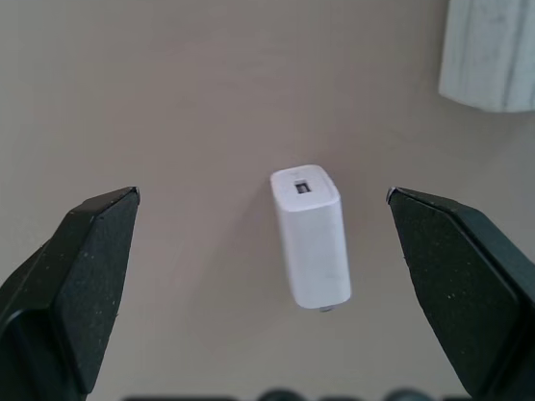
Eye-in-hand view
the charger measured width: 2.4 centimetres
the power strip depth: 11.9 centimetres
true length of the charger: 5.8 centimetres
